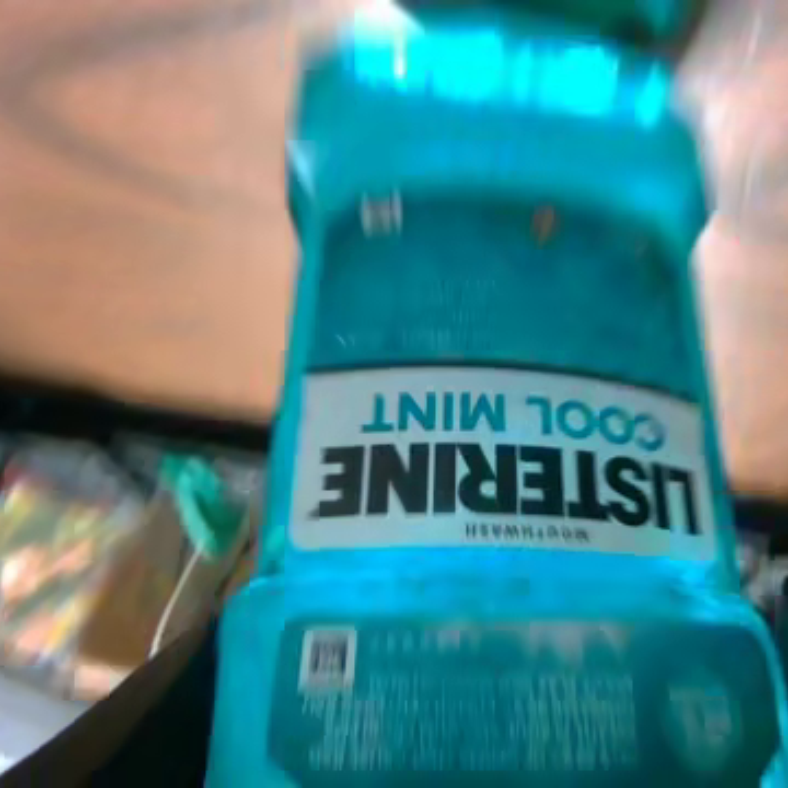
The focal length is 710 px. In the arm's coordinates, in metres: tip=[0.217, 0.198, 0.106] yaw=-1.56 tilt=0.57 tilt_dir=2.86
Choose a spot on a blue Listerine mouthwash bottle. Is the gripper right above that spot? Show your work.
Blue Listerine mouthwash bottle: pixel (495, 329)
Spot straight below the gripper: (587, 112)
Offset right in the picture ≈ -0.004 m
Offset up in the picture ≈ 0.040 m (measured in the arm's xy plane; from this camera angle, the point appears below the landing spot)
Picture right, in the arm's axes = (cos(yaw), sin(yaw)) = (cos(-1.56), sin(-1.56)) = (0.011, -1.000)
Picture up, in the arm's axes = (-sin(yaw), cos(yaw)) = (1.000, 0.011)
Move = offset right × picture right + offset up × picture up = -0.004 × (0.011, -1.000) + 0.040 × (1.000, 0.011) = (0.040, 0.004) m
New position = tip + move = (0.217, 0.198) + (0.040, 0.004) = (0.257, 0.202) m
Length of the move = √(0.040² + 0.004²) = 0.040 m
Lined up (within 0.02 m)? 0.040 ≥ 0.02, so no
